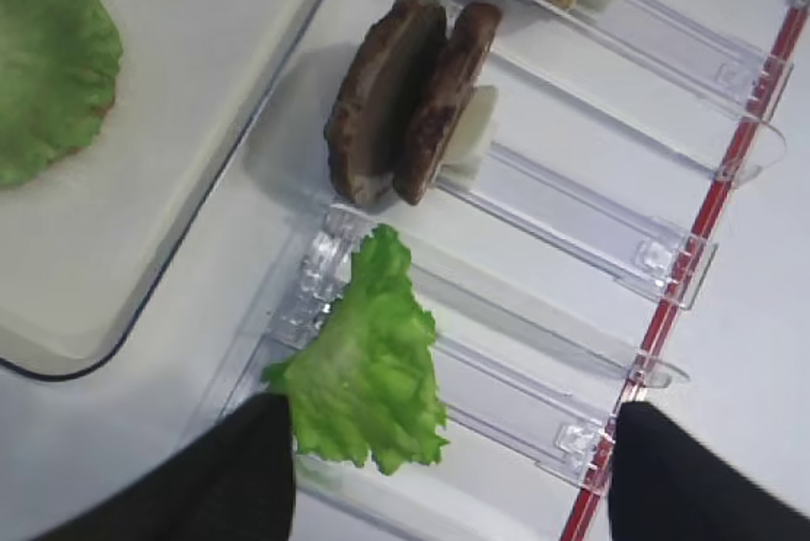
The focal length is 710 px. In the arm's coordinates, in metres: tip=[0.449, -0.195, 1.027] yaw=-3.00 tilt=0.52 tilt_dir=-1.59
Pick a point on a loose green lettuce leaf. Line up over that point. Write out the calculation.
Loose green lettuce leaf: at (364, 368)
Spot straight below the gripper: (421, 407)
Gap right in the picture: about -0.020 m
Gap up in the picture: about 0.014 m
Picture right, in the arm's axes = (cos(yaw), sin(yaw)) = (cos(-3.00), sin(-3.00)) = (-0.990, -0.141)
Picture up, in the arm's axes = (-sin(yaw), cos(yaw)) = (0.141, -0.990)
Move = gap right * picture right + gap up * picture up = -0.020 * (-0.990, -0.141) + 0.014 * (0.141, -0.990) = (0.022, -0.011) m
Goal = tip + move = (0.449, -0.195) + (0.022, -0.011) = (0.471, -0.206) m
Distance to move = sqrt(0.022^2 + (-0.011)^2) = 0.025 m
Lined up before moving (within 0.02 m)? 0.025 >= 0.02, so no
